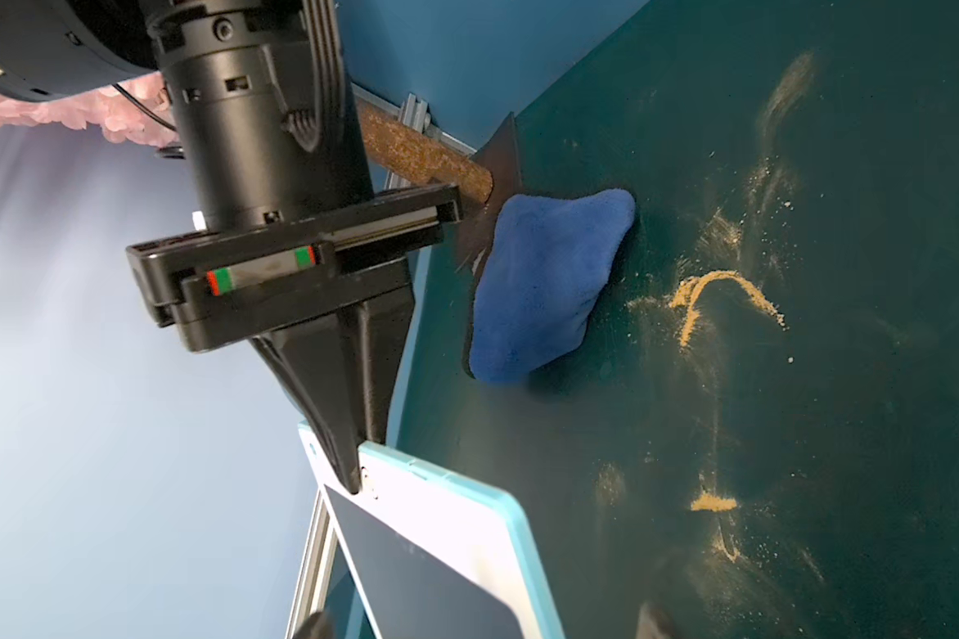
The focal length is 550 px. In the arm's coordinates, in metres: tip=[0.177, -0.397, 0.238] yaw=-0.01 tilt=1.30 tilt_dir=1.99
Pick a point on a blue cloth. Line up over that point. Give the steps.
Blue cloth: pixel (546, 283)
Spot straight below the gripper: (553, 613)
Gap right in the image ~ -0.160 m
Gap up in the image ~ 0.223 m
Image right, in the arm's axes = (cos(yaw), sin(yaw)) = (cos(-0.01), sin(-0.01)) = (1.000, -0.010)
Image up, in the arm's axes = (-sin(yaw), cos(yaw)) = (0.010, 1.000)
Move = gap right * image right + gap up * image up = -0.160 * (1.000, -0.010) + 0.223 * (0.010, 1.000) = (-0.158, 0.225) m
Target = tip + move = (0.177, -0.397) + (-0.158, 0.225) = (0.019, -0.172) m
Distance to move = sqrt((-0.158)**2 + 0.225**2) = 0.275 m
Lined up already (within 0.02 m)? 0.275 >= 0.02, so no
